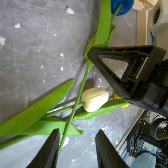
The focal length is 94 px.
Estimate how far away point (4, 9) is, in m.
0.086
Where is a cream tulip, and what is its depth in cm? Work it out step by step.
Position in the image: (95, 99)
Edge pixels: (92, 88), (99, 108)
Size in the image = √((99 - 92)² + (108 - 88)²) = 21 px
Physical size ≈ 3.3 cm
Distance = focal length · physical size / size in the image = 94 · 3.3 / 21 = 14.8 cm
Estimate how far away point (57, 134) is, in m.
0.087
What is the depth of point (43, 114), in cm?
11.2
